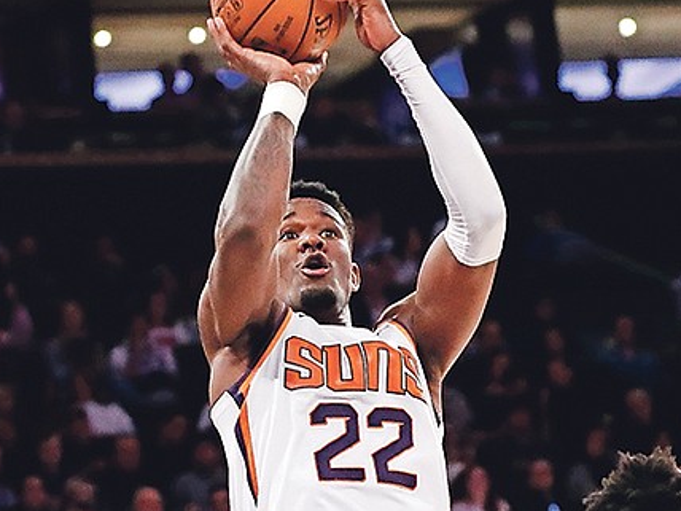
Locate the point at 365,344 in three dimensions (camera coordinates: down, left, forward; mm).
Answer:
(218, -60, 4641)

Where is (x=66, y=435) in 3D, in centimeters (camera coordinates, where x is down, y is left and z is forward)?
(118, 179, 1239)

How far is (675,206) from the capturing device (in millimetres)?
16789

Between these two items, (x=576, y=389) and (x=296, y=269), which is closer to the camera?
(x=296, y=269)

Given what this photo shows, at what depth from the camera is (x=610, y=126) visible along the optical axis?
16542 millimetres

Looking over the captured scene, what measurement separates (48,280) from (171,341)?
135 centimetres

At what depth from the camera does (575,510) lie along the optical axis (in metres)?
12.7

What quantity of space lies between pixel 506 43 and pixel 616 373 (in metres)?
4.61

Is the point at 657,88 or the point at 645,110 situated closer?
the point at 645,110

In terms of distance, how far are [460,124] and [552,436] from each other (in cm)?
890

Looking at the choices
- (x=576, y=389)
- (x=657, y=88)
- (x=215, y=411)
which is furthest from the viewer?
(x=657, y=88)

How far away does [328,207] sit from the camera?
4.96 metres

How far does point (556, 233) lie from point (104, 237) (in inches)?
150

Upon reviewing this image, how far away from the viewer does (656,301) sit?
1626cm

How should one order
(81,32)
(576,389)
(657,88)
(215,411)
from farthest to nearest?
(657,88) → (81,32) → (576,389) → (215,411)

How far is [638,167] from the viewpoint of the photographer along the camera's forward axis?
1668 cm

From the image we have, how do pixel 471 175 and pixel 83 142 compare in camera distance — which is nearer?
pixel 471 175

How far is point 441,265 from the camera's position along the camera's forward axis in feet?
15.9

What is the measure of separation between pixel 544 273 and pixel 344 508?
11628 millimetres

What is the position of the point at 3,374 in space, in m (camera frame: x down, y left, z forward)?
(0.82, 2.32, 13.08)

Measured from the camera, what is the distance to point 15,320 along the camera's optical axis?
13.5 m

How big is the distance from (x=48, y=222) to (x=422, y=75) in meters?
11.3

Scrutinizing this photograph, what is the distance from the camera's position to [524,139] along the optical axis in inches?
645
